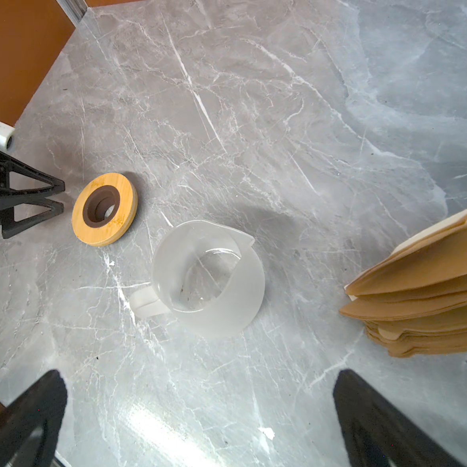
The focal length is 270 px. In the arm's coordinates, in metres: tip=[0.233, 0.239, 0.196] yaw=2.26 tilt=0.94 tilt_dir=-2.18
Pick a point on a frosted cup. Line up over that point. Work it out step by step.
Frosted cup: pixel (208, 273)
Where the gripper would land: (268, 367)
Gap right in the image ~ -0.058 m
Gap up in the image ~ 0.090 m
Image right, in the arm's axes = (cos(yaw), sin(yaw)) = (cos(2.26), sin(2.26)) = (-0.636, 0.772)
Image up, in the arm's axes = (-sin(yaw), cos(yaw)) = (-0.772, -0.636)
Move = gap right * image right + gap up * image up = -0.058 * (-0.636, 0.772) + 0.090 * (-0.772, -0.636) = (-0.033, -0.102) m
Target = tip + move = (0.233, 0.239) + (-0.033, -0.102) = (0.200, 0.137) m
Length of the move = sqrt((-0.033)**2 + (-0.102)**2) = 0.107 m
Lined up already (within 0.02 m)? 0.107 >= 0.02, so no
